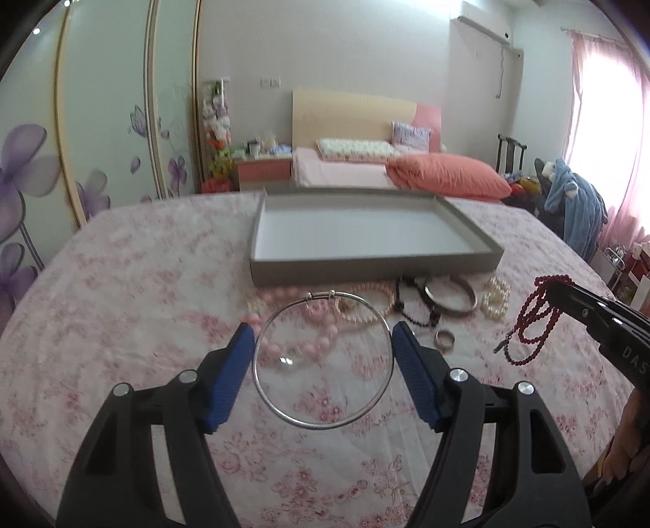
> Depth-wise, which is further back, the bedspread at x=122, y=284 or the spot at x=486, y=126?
spot at x=486, y=126
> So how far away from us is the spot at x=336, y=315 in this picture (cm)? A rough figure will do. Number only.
23
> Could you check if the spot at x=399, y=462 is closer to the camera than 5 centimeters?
no
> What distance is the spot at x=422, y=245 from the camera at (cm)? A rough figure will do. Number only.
34
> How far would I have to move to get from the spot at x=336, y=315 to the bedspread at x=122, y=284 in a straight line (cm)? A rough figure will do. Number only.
26
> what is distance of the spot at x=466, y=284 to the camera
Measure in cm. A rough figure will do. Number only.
26
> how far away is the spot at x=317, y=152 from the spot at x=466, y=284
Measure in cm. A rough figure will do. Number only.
196
